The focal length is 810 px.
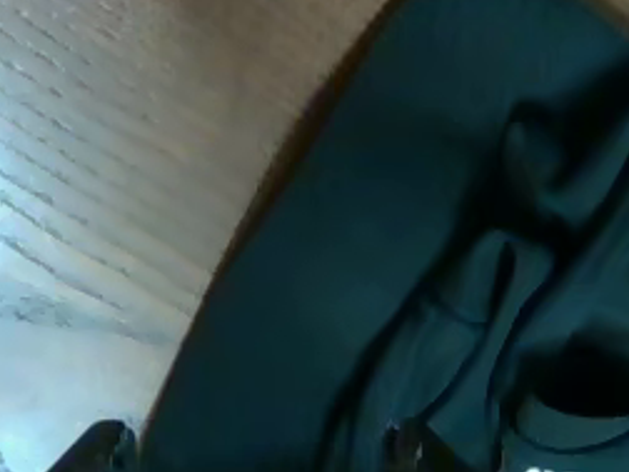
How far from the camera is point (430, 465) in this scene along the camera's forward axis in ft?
0.26

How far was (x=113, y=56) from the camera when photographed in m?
0.22

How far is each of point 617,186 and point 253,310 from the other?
0.11m

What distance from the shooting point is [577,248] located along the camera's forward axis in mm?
231

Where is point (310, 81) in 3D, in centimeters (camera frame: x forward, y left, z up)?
(23.5, 0.1, 4.5)

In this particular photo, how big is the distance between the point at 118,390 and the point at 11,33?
112 mm

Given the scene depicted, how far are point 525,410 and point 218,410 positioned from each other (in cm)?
9.2

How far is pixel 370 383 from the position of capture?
9.90 inches

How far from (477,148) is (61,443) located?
0.16 m

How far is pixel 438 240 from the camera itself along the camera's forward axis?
0.25 m

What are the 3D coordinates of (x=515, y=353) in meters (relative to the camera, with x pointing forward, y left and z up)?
(0.240, -0.057, -0.033)

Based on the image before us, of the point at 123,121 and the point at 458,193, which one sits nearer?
the point at 123,121

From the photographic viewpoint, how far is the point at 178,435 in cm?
25.8

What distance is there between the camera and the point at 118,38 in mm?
216

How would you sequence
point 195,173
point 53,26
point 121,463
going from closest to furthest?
point 121,463
point 53,26
point 195,173

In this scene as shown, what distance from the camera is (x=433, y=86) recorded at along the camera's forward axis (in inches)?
9.47

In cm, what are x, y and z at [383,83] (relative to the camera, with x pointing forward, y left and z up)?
(23.6, -2.0, 4.5)

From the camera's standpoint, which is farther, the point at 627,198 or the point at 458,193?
the point at 458,193

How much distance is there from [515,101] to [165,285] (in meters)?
0.12

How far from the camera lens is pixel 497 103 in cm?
24.6

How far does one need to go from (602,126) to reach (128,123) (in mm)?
132

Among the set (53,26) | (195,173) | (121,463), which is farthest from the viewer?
(195,173)
